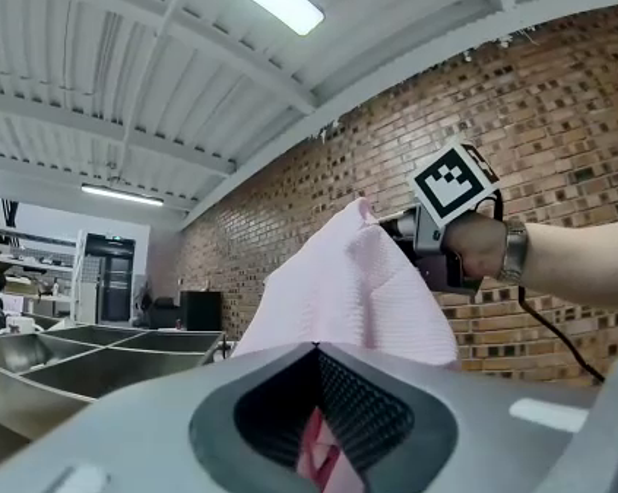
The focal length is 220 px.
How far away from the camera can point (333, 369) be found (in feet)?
0.291

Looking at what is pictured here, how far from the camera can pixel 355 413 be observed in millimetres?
74

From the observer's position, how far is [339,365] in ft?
0.279

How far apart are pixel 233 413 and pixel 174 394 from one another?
0.021 m

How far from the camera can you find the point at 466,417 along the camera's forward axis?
44 millimetres

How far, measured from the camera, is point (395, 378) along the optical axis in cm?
6.7

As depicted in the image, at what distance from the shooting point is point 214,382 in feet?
0.215

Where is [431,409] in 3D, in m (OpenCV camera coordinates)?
(0.034, 0.046, 0.050)

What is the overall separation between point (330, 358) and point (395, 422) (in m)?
0.040

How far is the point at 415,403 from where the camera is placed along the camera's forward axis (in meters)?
0.053

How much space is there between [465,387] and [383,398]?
2.7cm

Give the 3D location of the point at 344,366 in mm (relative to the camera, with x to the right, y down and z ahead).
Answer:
(14, 48, 82)

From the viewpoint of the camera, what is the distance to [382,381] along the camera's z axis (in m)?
0.066

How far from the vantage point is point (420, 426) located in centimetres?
4.4

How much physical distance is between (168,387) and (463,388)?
9.5 cm

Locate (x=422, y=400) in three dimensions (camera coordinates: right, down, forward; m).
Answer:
(0.033, 0.046, 0.054)
